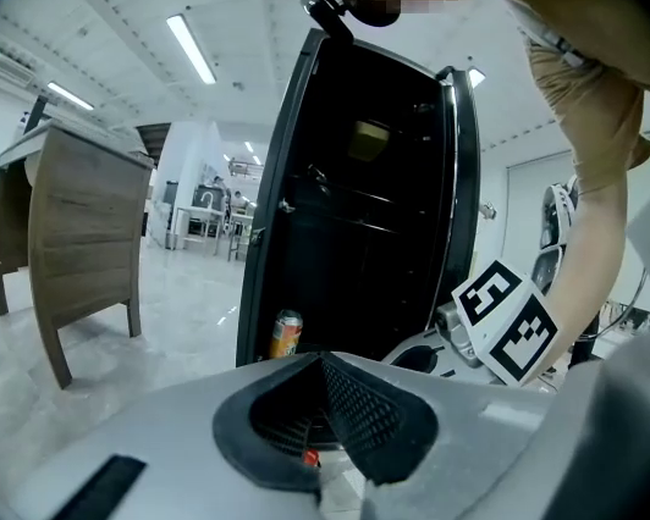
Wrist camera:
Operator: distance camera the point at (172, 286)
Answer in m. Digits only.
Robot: 1.30
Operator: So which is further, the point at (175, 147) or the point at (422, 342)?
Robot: point at (175, 147)
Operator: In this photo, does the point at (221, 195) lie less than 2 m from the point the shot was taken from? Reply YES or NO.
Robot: NO.
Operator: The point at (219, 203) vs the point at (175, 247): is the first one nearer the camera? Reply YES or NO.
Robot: NO.
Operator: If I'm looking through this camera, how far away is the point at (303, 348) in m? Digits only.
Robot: 0.50
